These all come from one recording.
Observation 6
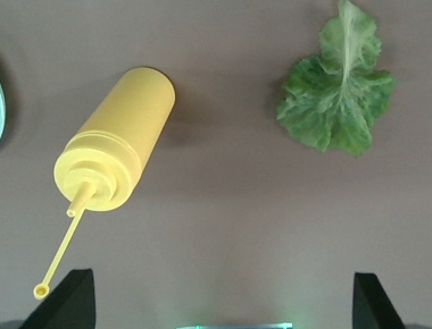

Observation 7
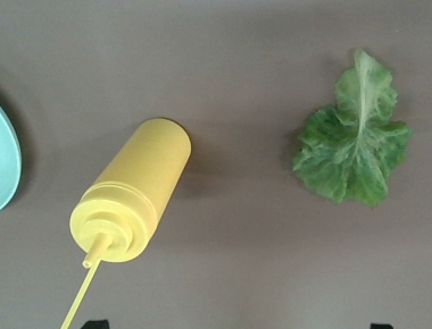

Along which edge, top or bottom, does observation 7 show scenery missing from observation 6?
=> top
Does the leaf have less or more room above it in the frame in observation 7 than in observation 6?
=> more
